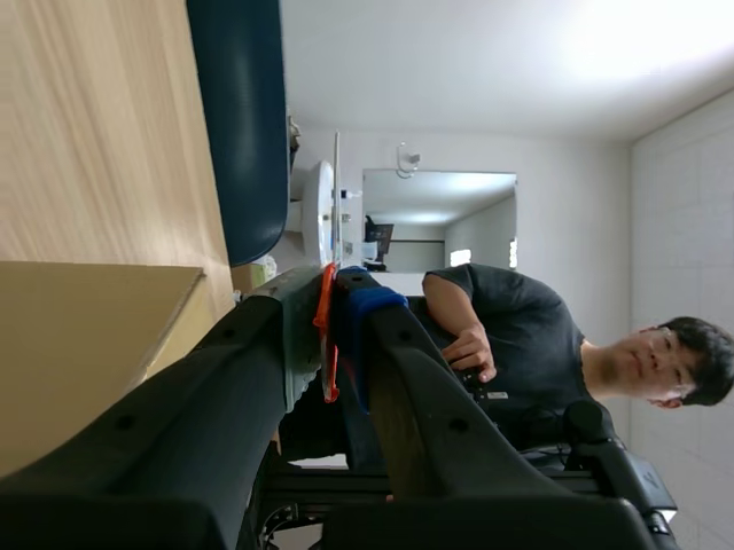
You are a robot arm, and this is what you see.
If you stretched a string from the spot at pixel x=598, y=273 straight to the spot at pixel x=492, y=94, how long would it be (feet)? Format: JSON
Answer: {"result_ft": 4.1}
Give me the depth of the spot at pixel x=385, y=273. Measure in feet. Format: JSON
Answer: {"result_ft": 9.1}
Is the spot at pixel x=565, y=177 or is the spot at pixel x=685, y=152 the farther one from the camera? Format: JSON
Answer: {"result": "spot at pixel x=565, y=177"}
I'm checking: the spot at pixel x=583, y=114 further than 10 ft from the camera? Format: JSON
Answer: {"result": false}
